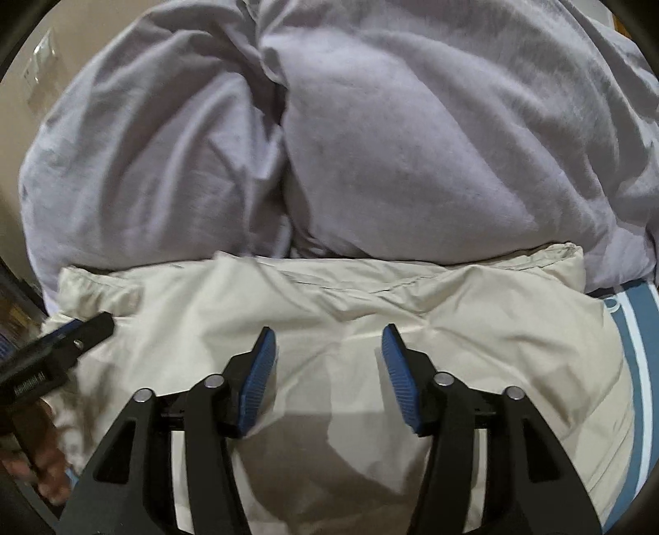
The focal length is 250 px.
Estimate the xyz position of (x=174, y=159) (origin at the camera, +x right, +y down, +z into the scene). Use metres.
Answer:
(-0.167, -0.118, 0.219)

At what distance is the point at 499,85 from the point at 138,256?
455 mm

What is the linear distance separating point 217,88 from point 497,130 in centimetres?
26.9

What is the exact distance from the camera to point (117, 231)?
10.10 inches

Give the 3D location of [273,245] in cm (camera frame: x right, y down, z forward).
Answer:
(-6.6, -2.7, 29.6)

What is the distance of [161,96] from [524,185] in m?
0.373

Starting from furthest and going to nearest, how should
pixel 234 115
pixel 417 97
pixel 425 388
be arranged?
pixel 234 115 → pixel 417 97 → pixel 425 388

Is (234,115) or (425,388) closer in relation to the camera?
(425,388)

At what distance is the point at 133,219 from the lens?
247 mm

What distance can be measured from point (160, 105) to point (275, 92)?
13.0cm

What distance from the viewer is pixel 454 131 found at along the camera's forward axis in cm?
17.3

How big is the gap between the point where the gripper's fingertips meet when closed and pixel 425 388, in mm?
62

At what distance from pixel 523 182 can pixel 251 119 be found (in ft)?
0.930

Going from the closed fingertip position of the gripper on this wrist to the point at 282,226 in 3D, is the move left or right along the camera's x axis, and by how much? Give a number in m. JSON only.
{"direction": "left", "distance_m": 0.055}

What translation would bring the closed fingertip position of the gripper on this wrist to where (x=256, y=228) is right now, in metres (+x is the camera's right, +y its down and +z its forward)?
(-0.083, -0.082, 0.148)

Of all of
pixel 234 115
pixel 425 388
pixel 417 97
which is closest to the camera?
pixel 425 388

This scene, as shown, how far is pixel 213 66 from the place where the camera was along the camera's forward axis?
0.597 ft

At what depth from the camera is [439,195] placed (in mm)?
203

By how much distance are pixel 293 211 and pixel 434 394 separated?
24.8 cm

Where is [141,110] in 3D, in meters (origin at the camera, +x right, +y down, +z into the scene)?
(-0.199, -0.169, 0.173)

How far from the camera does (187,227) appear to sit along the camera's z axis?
0.262 meters

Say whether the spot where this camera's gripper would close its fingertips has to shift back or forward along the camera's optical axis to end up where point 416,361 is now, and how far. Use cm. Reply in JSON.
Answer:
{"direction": "back", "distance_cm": 3.6}

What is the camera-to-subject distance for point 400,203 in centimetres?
22.1

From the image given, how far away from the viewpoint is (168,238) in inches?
10.52

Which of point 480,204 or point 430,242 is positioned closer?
point 480,204

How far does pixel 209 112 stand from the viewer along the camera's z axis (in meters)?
0.204

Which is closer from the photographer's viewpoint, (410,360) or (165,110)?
(410,360)
